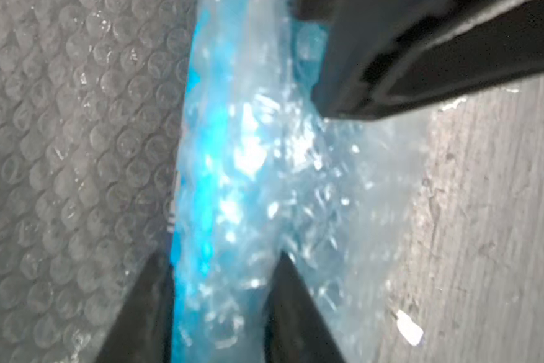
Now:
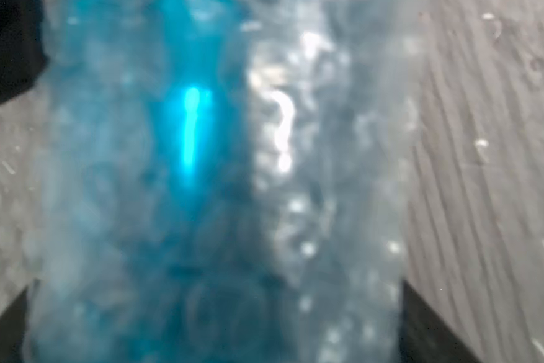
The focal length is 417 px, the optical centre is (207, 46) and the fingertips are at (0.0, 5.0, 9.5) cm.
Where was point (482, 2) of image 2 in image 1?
[416, 135]
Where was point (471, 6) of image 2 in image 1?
[410, 134]
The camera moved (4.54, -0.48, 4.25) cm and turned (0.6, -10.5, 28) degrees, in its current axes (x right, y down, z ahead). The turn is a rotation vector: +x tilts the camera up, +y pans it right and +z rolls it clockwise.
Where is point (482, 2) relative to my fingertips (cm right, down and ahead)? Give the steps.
In image 1: (416, 135)
Lens distortion: small, but non-square pixels can throw off triangulation
Depth by eye ≈ 8.8 cm
Right of the camera = (x − centre x) × depth ÷ focal length = (482 − 207) × 8.8 ÷ 417 = 5.8 cm
Down from the camera = (y − centre y) × depth ÷ focal length = (2 − 46) × 8.8 ÷ 417 = -0.9 cm
From the fingertips = (right, down, depth) − fingertips = (5.8, -0.9, 8.8) − (0.0, 5.0, 9.5) = (5.8, -5.9, -0.7) cm
Between the fingers? no
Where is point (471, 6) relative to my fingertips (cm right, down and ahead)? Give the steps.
In image 1: (410, 134)
Lens distortion: small, but non-square pixels can throw off triangulation
Depth by eye ≈ 8.9 cm
Right of the camera = (x − centre x) × depth ÷ focal length = (471 − 207) × 8.9 ÷ 417 = 5.6 cm
Down from the camera = (y − centre y) × depth ÷ focal length = (6 − 46) × 8.9 ÷ 417 = -0.9 cm
From the fingertips = (right, down, depth) − fingertips = (5.6, -0.9, 8.9) − (0.0, 5.0, 9.5) = (5.6, -5.9, -0.6) cm
Between the fingers? no
